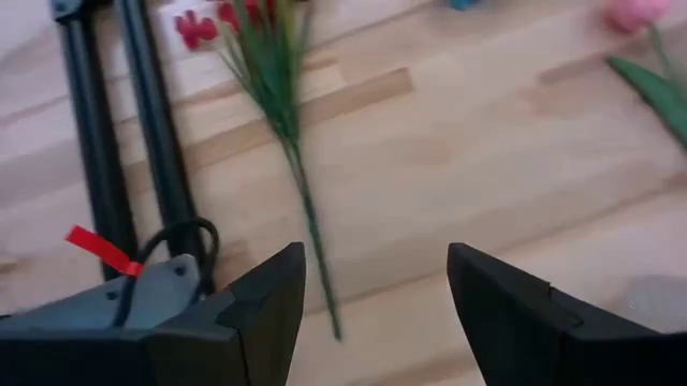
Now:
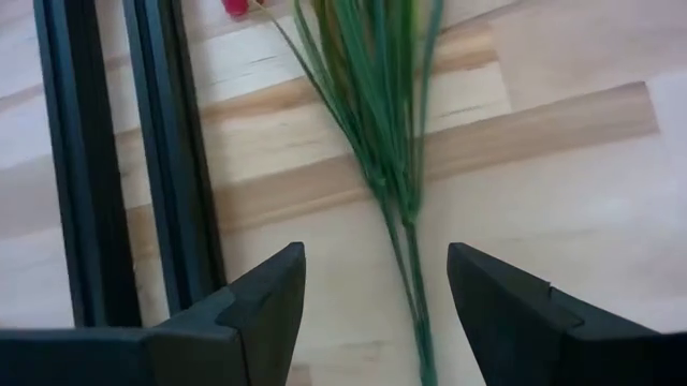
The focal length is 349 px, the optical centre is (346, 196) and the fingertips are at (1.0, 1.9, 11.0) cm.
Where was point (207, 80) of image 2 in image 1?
[175, 86]
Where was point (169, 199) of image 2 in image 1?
[158, 155]
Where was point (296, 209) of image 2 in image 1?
[233, 152]
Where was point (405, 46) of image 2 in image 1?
[284, 57]
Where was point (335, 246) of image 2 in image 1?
[256, 169]
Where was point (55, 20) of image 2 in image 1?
[76, 55]
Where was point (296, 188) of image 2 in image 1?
[232, 140]
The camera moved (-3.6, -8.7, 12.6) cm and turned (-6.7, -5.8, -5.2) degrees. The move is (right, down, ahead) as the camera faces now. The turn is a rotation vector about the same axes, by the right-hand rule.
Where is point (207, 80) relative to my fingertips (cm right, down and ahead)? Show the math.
In image 1: (175, 86)
Lens distortion: small
Corrected for the turn = (175, 86) rotated by (6.7, 5.8, 5.2) degrees = (222, 31)
Shift in y = 31 - 80 = -49 px
Pixels from centre = 31 - 196 = -165 px
Depth = (focal length · move down - pixels from centre · move ahead) / shift = (349 · (-8.7) - (-165) · 12.6) / (-49) = (-3036.3 - (-2079)) / (-49) = -957.3 / (-49) = 19.5 cm
Right of the camera = (x - centre x) · depth / focal length = (207 - 346) · 19.5 / 349 = -7.8 cm
Down from the camera = (y - centre y) · depth / focal length = (80 - 196) · 19.5 / 349 = -6.5 cm
From the fingertips = (right, down, depth) - fingertips = (-7.8, -6.5, 19.5) - (1.0, 1.9, 11.0) = (-8.8, -8.4, 8.5) cm
Between the fingers? no
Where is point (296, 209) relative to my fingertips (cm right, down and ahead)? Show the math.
In image 1: (233, 152)
Lens distortion: small
Corrected for the turn = (233, 152) rotated by (6.7, 5.8, 5.2) degrees = (275, 103)
Shift in y = 103 - 209 = -106 px
Pixels from centre = 103 - 196 = -93 px
Depth = (focal length · move down - pixels from centre · move ahead) / shift = (349 · (-8.7) - (-93) · 12.6) / (-106) = (-3036.3 - (-1171.8)) / (-106) = -1864.5 / (-106) = 17.6 cm
Right of the camera = (x - centre x) · depth / focal length = (296 - 346) · 17.6 / 349 = -2.5 cm
Down from the camera = (y - centre y) · depth / focal length = (209 - 196) · 17.6 / 349 = 0.7 cm
From the fingertips = (right, down, depth) - fingertips = (-2.5, 0.7, 17.6) - (1.0, 1.9, 11.0) = (-3.5, -1.2, 6.6) cm
Between the fingers? no
